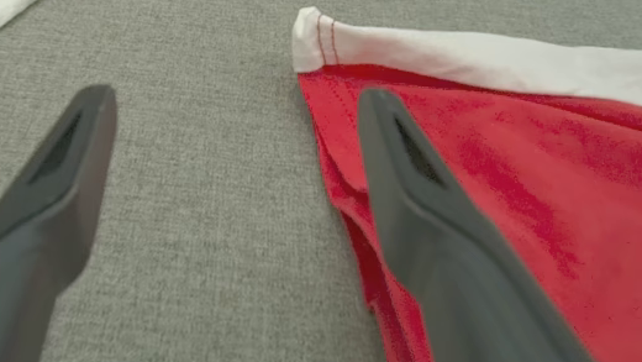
Which one is closer up, the spot at x=154, y=94 or the spot at x=245, y=356?
The spot at x=245, y=356 is in front.
Out of the spot at x=225, y=135 and the spot at x=356, y=357, which one is the farther away?
The spot at x=225, y=135 is the farther one.
What depth does the camera see the spot at x=325, y=307 at (centimeters)?
Roughly 18 centimetres.
From this vantage point, how far off is the spot at x=179, y=225 (centimeters)?
Its depth is about 19 centimetres.
Please tell me the depth of the spot at x=340, y=355 as seen from the camera. [centimeters]
Its depth is about 17 centimetres.
Calculate the distance from the spot at x=225, y=135 to the spot at x=340, y=355. [centimeters]
The distance is about 8 centimetres.
